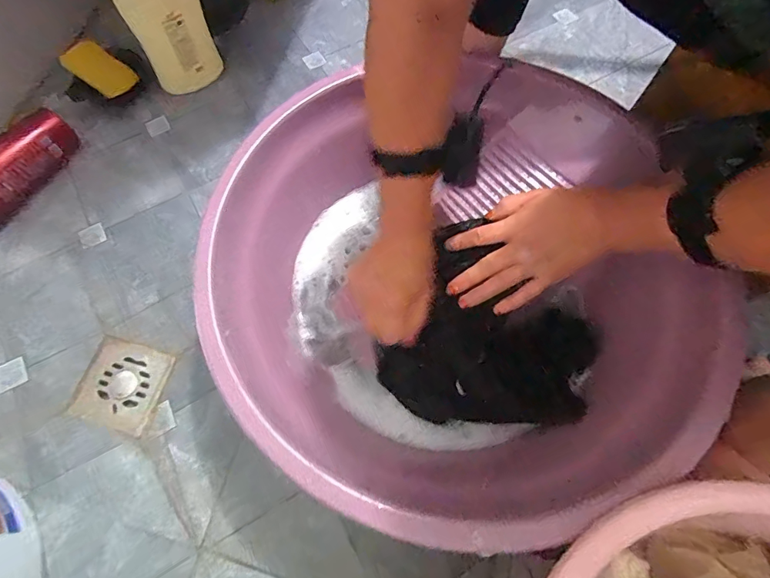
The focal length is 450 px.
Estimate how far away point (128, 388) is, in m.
0.54
